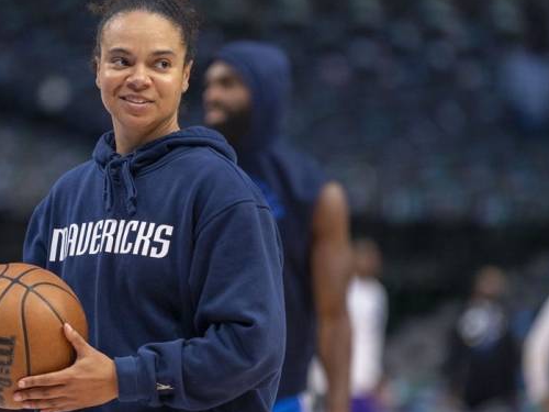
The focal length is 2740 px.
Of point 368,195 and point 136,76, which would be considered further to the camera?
point 368,195

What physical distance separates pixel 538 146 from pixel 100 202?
92.6ft

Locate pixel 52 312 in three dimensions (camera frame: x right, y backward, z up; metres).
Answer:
(-0.41, -5.10, -0.20)

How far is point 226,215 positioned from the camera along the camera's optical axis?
17.1ft

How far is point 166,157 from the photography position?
5.49 m

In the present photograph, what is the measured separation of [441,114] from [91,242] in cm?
2871

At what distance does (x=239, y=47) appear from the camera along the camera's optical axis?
8.99 meters

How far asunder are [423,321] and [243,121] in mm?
19161

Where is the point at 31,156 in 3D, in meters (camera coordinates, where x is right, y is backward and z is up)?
(-2.50, -28.16, 0.51)

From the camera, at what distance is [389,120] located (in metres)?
33.3

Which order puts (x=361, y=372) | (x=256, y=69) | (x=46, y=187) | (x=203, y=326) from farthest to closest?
(x=46, y=187), (x=361, y=372), (x=256, y=69), (x=203, y=326)

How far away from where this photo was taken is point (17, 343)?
506 cm

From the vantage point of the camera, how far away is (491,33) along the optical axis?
119ft

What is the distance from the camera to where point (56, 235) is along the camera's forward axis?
5769 millimetres

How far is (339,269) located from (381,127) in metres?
23.7

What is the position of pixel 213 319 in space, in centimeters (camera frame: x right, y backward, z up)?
(-11, -514, -21)

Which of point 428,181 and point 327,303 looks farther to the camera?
point 428,181

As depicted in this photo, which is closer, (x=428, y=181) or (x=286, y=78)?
(x=286, y=78)

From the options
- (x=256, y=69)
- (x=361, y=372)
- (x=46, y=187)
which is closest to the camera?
(x=256, y=69)

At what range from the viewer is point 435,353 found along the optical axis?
27156 mm

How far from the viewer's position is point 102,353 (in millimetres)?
5247

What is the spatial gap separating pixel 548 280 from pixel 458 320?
276 centimetres

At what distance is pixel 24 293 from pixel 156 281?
0.26 meters
